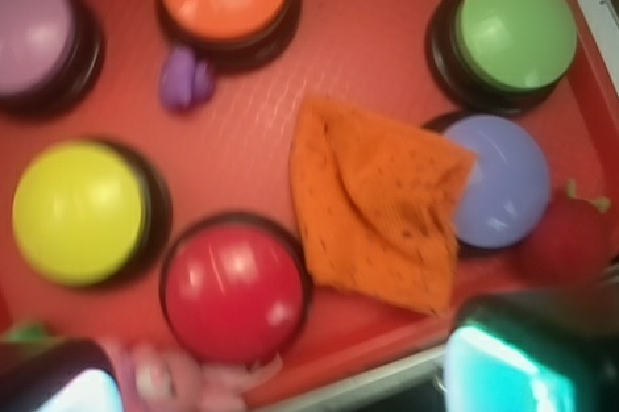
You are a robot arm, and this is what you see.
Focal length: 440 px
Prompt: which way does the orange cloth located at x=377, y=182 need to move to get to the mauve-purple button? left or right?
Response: Left.

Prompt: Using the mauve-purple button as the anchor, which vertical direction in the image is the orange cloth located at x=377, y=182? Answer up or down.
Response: Down.

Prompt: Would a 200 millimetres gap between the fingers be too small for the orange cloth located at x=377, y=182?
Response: No.

